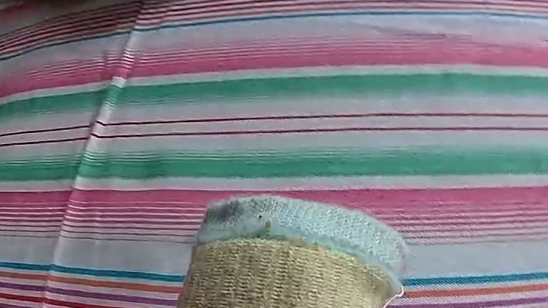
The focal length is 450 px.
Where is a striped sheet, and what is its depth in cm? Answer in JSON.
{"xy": [424, 76], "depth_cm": 20.3}
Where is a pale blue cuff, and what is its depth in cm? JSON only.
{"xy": [302, 223], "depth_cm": 10.7}
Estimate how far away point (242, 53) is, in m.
0.229
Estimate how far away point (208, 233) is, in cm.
11.6
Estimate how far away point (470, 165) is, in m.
0.178
